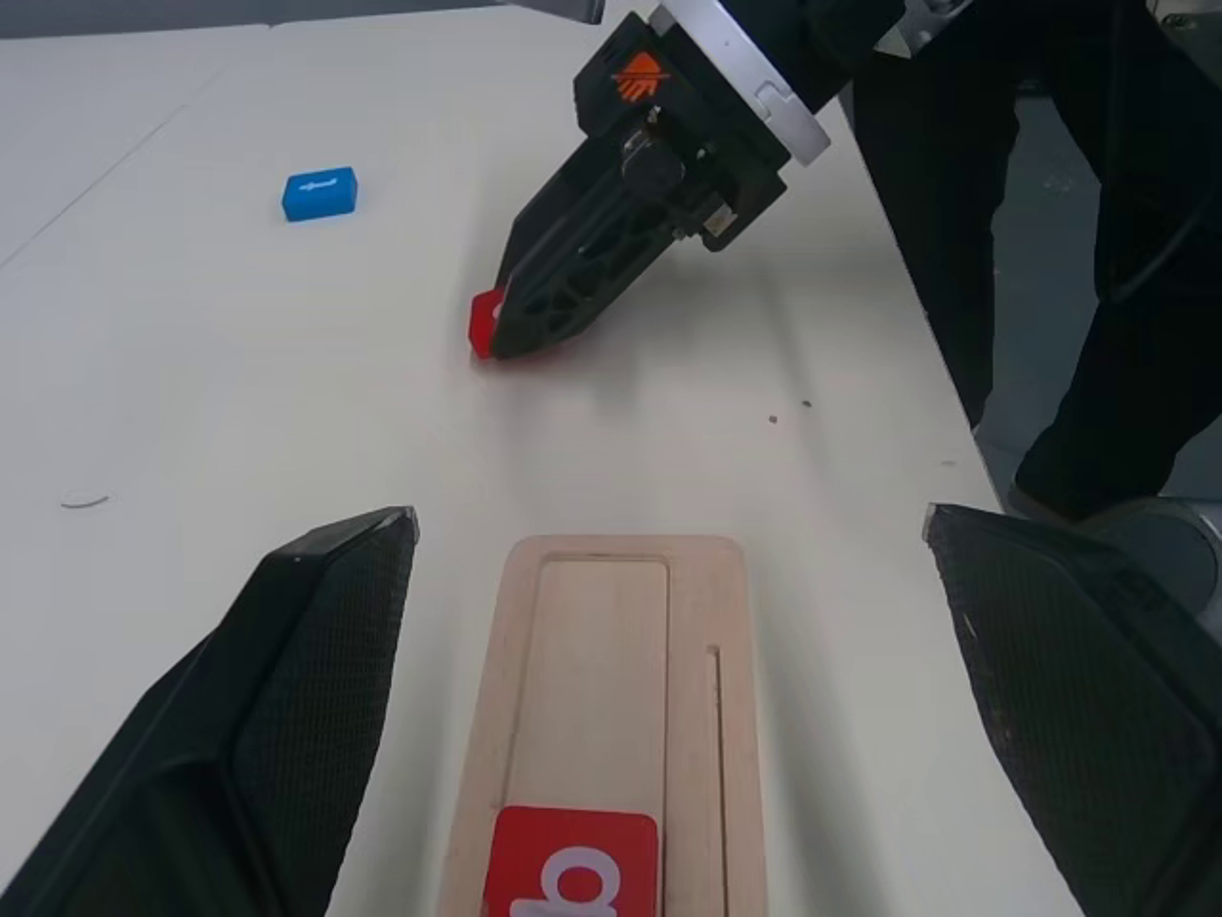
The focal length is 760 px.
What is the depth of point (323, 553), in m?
0.078
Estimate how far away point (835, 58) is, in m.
0.197
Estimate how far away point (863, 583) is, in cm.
18.5
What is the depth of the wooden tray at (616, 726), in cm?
16.2
